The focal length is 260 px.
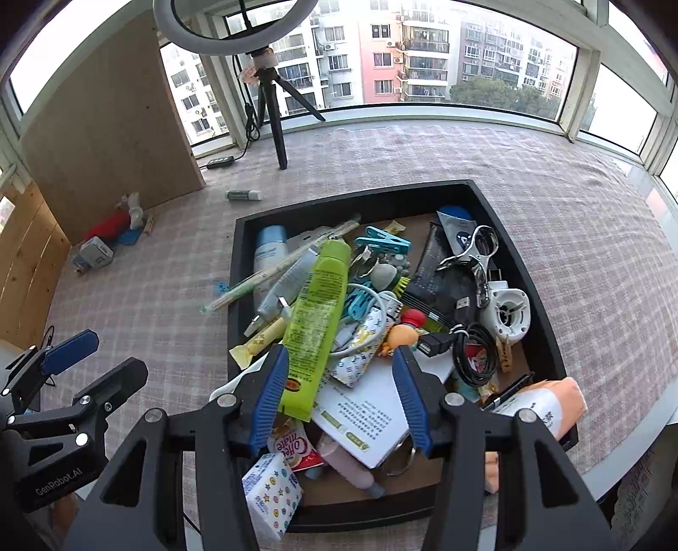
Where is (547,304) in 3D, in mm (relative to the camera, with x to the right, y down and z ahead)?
(265, 29, 254)

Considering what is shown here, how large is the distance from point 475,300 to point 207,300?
31.7 centimetres

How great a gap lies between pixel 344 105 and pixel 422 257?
440 millimetres

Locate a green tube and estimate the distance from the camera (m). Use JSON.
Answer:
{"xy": [318, 318], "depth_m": 0.208}

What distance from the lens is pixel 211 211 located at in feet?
1.302

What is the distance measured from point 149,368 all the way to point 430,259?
14.83 inches

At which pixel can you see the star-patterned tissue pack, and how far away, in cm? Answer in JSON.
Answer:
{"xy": [271, 496], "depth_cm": 14.4}

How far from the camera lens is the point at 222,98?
37.0 cm

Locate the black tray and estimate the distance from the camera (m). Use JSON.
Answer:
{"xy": [506, 242], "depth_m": 0.249}

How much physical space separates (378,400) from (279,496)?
0.116 m

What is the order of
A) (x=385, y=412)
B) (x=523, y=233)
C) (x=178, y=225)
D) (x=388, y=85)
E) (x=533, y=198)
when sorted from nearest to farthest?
(x=385, y=412), (x=523, y=233), (x=533, y=198), (x=178, y=225), (x=388, y=85)

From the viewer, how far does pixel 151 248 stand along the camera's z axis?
0.380 m

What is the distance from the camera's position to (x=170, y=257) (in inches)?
14.17

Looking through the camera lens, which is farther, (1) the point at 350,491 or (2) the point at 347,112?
(2) the point at 347,112

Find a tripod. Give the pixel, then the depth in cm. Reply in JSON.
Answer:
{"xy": [276, 123], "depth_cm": 37.2}

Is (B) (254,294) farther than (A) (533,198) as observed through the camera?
No

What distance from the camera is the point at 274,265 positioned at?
0.271 meters

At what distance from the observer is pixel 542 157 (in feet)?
1.310

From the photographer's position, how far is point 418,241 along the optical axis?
31.5cm

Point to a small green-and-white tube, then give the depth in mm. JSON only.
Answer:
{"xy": [244, 195], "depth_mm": 386}

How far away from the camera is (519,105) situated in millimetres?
440

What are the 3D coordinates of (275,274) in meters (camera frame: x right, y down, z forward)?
(-0.068, -0.008, 0.267)
